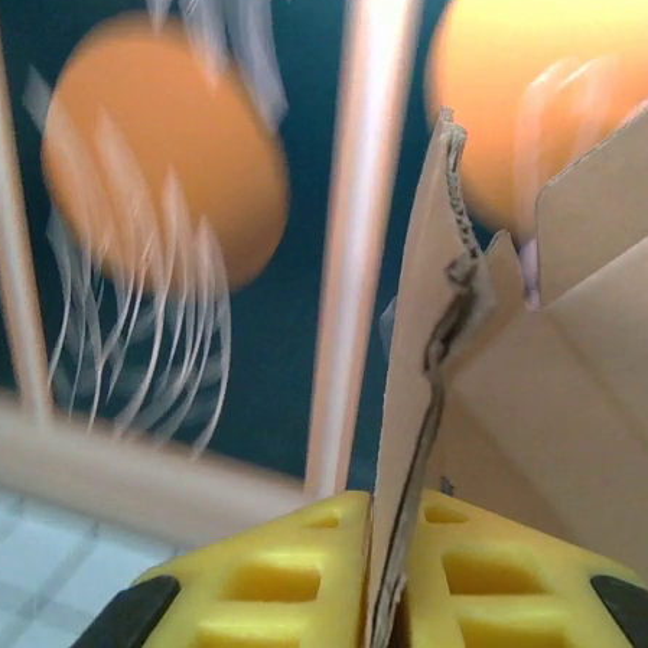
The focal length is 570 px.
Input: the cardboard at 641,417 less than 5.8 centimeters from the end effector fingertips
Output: no
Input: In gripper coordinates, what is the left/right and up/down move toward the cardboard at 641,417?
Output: right 8.9 centimeters, down 4.7 centimeters
